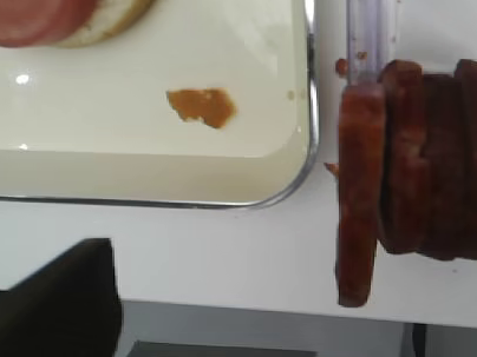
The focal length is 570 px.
Does the end effector need a leftward or rightward shift to align with the meat patty at <363, 101>? right
The tray at <45, 123>: left or right of the hand? left
